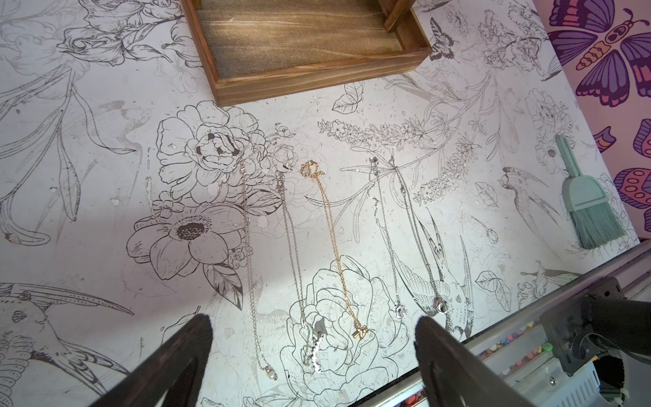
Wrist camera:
Operator: Along the approach axis only, how far from the fingertips to the jewelry display stand @ column 316, row 81? [mm] Tell me briefly.
Robot: Estimated 231 mm.
Operator: For pointing straight at the jewelry display stand @ column 316, row 81, is the needed shift up or down in the camera frame? Tell me briefly.
Robot: Up from the camera's view.
Operator: How far is the jewelry display stand @ column 316, row 81 displaced sideways from the gripper fingers? [mm] Tell me briefly.
Robot: About 2 mm to the right, I think.
